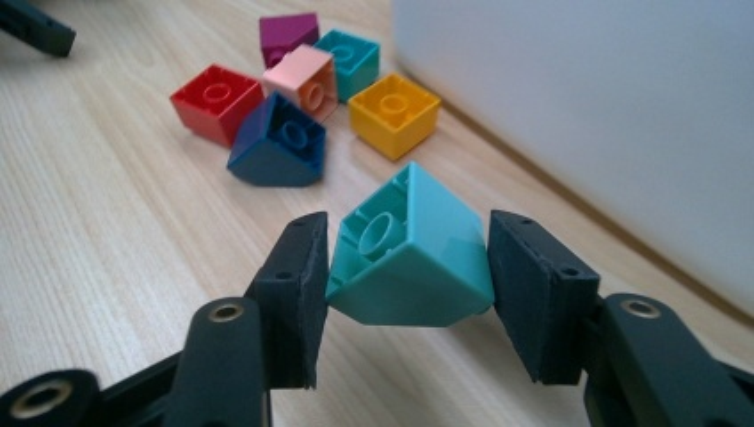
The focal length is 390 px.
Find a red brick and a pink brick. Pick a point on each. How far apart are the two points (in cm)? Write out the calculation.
Red brick: at (216, 100), depth: about 18.4 cm
Pink brick: at (304, 79), depth: about 17.9 cm
Offset across the image: about 4.4 cm
Depth offset = 18.4 - 17.9 = 0.5 cm
Straight-line distance = sqrt(offset across the image^2 + depth offset^2) = sqrt(4.4^2 + 0.5^2) = 4.4 cm
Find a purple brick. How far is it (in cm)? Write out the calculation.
Position in the image: (288, 34)
Edges: (259, 43), (316, 37)
Span in the image = sqrt((316 - 259)^2 + (43 - 37)^2) = 57 px
Actual span: about 3.0 cm
Depth = focal length * actual span / span in the image = 390 * 3.0 / 57 = 20.5 cm
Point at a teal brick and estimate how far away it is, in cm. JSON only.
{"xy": [409, 255], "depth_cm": 8.1}
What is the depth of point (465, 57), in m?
0.176
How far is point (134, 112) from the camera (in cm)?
21.1
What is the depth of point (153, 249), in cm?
16.1
